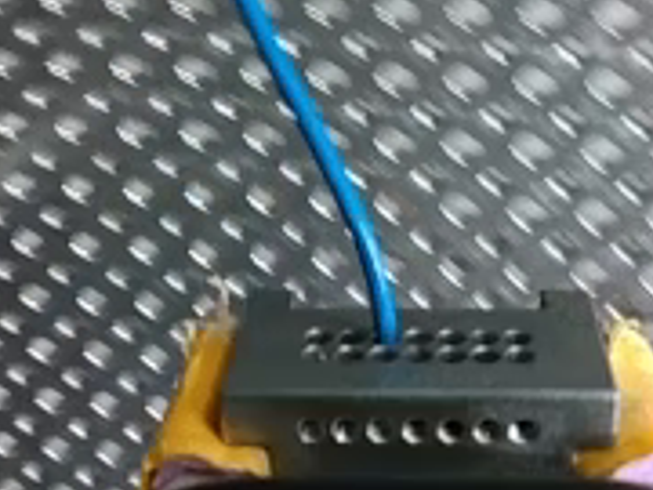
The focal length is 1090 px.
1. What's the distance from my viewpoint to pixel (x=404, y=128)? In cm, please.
It's about 31.6 cm away.
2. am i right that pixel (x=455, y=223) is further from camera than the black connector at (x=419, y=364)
Yes.
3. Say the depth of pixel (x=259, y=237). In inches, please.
13.5 in, roughly.
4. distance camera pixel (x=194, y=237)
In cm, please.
Around 34.7 cm.
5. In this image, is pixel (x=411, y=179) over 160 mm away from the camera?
Yes.
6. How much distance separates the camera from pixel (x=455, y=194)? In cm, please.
Roughly 32.1 cm from the viewpoint.
